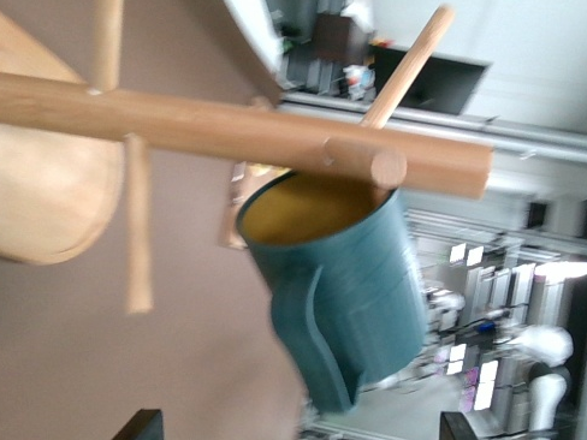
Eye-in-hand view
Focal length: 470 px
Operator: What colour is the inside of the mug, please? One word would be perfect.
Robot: Yellow
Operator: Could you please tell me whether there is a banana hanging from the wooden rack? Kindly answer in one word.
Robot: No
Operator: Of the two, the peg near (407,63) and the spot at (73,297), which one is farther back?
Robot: The spot at (73,297).
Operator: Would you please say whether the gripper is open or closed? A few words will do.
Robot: It is open
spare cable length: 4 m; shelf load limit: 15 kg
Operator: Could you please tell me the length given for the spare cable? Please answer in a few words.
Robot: 4 m
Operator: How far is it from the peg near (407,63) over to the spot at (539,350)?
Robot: ~47.0 inches.
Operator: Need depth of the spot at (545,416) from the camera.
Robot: ~43.2 inches.
